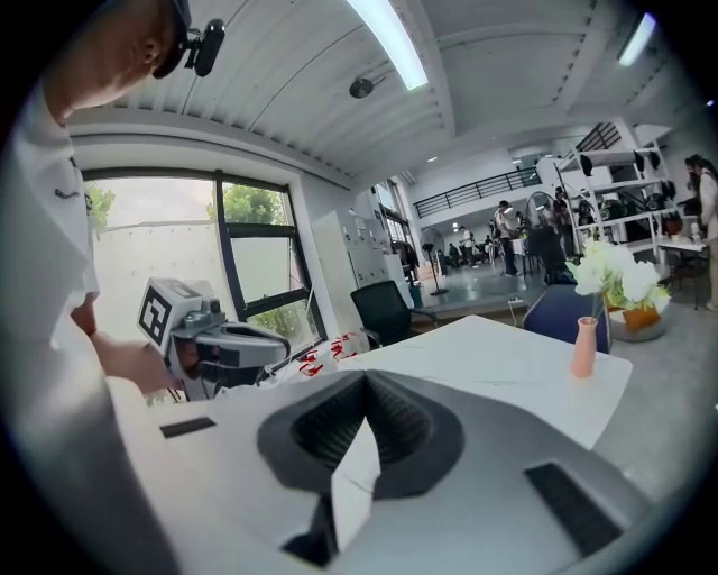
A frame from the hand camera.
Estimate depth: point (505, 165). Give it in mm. 4293 mm
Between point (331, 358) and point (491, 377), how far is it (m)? 1.232 m
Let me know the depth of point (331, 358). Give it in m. 1.348 m
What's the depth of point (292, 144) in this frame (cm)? 163.6 cm
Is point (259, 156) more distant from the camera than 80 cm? Yes
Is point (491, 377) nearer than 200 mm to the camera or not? No
